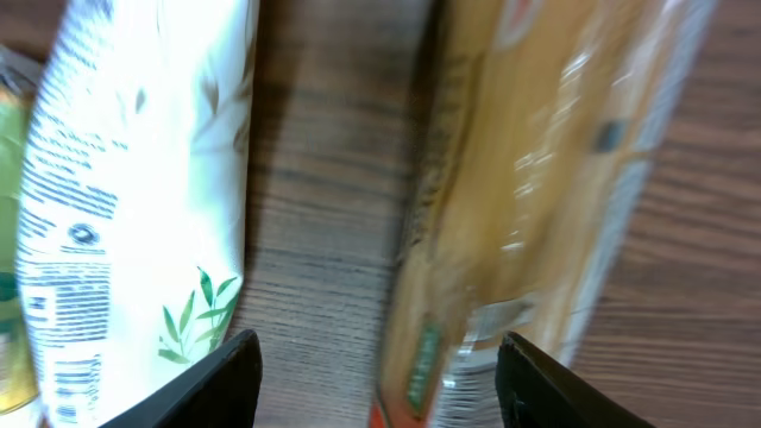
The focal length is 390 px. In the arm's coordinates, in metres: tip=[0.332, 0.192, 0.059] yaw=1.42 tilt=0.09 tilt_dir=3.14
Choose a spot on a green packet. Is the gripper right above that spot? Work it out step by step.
Green packet: at (19, 96)
Spot straight below the gripper: (379, 244)
Error right in the image ≈ -0.105 m
Error up in the image ≈ 0.059 m
Image right, in the arm's axes = (cos(yaw), sin(yaw)) = (cos(1.42), sin(1.42)) = (0.150, 0.989)
Image up, in the arm's axes = (-sin(yaw), cos(yaw)) = (-0.989, 0.150)
Move = error right × image right + error up × image up = -0.105 × (0.150, 0.989) + 0.059 × (-0.989, 0.150) = (-0.074, -0.095) m
Goal = tip + move = (0.332, 0.192) + (-0.074, -0.095) = (0.258, 0.097) m
Distance to move = √((-0.074)² + (-0.095)²) = 0.120 m
Lined up (within 0.02 m)? 0.120 ≥ 0.02, so no
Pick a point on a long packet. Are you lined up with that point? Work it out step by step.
Long packet: at (131, 253)
Spot straight below the gripper: (379, 244)
Error right in the image ≈ -0.079 m
Error up in the image ≈ 0.011 m, ignoring height (the point only appears below the landing spot because of the viewpoint)
Image right, in the arm's axes = (cos(yaw), sin(yaw)) = (cos(1.42), sin(1.42)) = (0.150, 0.989)
Image up, in the arm's axes = (-sin(yaw), cos(yaw)) = (-0.989, 0.150)
Move = error right × image right + error up × image up = -0.079 × (0.150, 0.989) + 0.011 × (-0.989, 0.150) = (-0.023, -0.076) m
Goal = tip + move = (0.332, 0.192) + (-0.023, -0.076) = (0.309, 0.116) m
Distance to move = √((-0.023)² + (-0.076)²) = 0.079 m
Lined up (within 0.02 m)? 0.079 ≥ 0.02, so no
